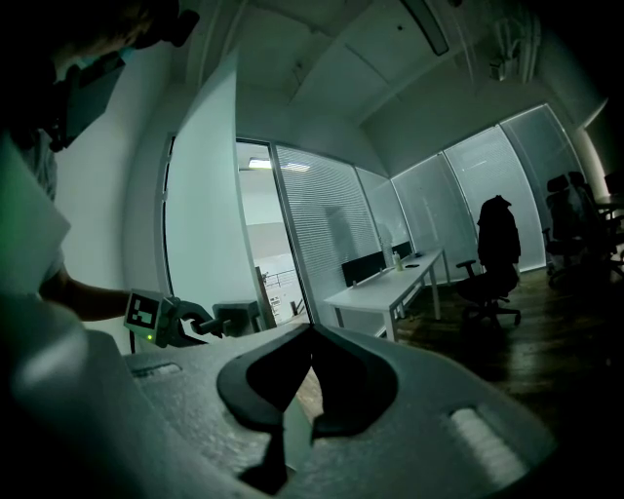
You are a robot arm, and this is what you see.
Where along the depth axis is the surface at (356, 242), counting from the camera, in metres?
1.59 m.
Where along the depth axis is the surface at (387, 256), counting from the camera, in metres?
1.85 m.
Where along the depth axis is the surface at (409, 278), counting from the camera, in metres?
1.05 m.
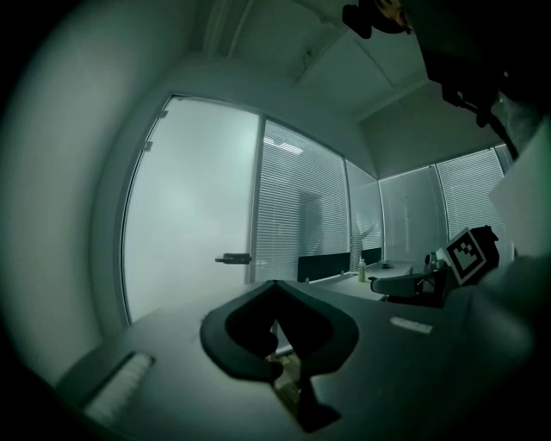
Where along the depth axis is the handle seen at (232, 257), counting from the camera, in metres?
0.78 m.
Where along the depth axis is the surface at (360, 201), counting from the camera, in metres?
1.66 m.
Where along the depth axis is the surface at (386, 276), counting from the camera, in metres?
1.00 m.
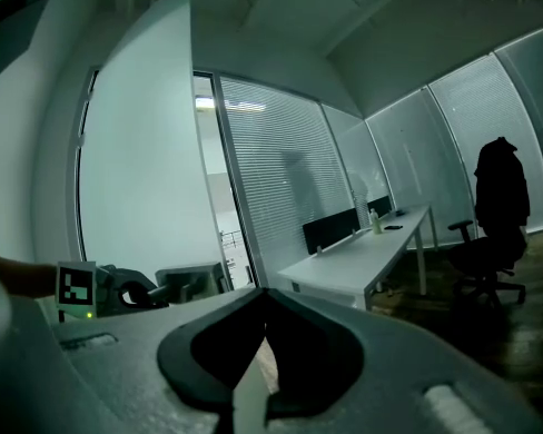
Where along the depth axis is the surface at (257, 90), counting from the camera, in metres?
1.22 m.
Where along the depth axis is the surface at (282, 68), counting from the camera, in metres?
1.43 m.
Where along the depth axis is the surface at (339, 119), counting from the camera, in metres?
1.82 m.
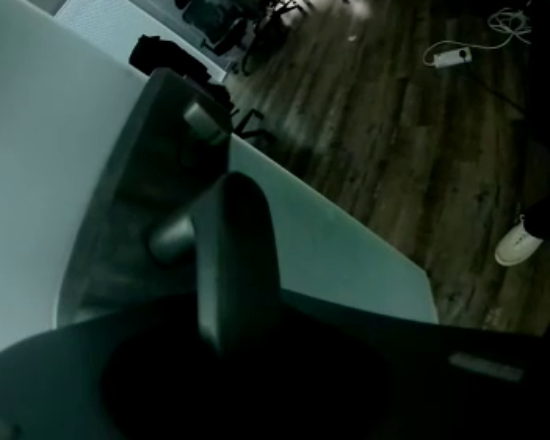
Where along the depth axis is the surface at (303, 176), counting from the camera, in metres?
1.42 m.
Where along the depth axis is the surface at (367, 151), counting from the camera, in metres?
1.17 m.
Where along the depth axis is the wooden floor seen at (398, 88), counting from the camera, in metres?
1.11 m.
